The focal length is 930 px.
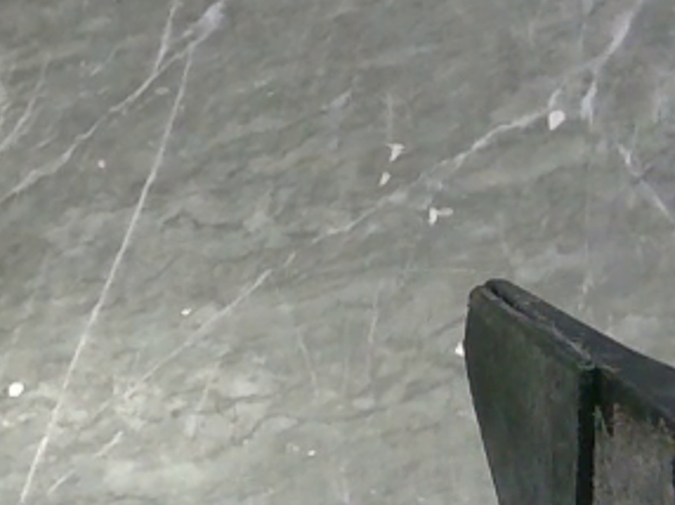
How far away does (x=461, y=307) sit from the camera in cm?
42.8

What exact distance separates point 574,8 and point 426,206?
0.424ft

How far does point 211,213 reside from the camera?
1.566 feet

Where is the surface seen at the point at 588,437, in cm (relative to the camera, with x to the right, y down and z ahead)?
(2.8, 2.1, 10.9)

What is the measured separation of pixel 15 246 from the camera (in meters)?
0.498

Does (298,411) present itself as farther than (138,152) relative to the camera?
No

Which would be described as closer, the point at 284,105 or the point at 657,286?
the point at 657,286

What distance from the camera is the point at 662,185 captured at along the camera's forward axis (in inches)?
16.90

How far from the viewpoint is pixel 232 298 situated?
1.495 ft

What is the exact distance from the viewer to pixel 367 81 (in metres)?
0.487

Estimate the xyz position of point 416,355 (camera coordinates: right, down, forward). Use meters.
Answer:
(0.034, 0.045, 0.424)

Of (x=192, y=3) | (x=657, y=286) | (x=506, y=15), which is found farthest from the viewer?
(x=192, y=3)

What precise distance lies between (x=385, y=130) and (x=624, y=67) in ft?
0.383

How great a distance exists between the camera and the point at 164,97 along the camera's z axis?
51.3cm

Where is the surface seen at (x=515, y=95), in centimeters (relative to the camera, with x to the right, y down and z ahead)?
(8.6, -7.7, 46.3)

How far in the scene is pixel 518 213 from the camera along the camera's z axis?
44.0 centimetres

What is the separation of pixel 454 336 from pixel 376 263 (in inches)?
2.00

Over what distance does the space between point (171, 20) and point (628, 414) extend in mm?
479

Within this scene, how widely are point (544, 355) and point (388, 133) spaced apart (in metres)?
0.358

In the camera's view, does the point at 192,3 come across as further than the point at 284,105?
Yes

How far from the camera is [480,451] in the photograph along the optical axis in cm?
40.2

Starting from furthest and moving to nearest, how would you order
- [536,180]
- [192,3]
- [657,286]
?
[192,3]
[536,180]
[657,286]

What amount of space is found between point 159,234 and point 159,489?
130 millimetres
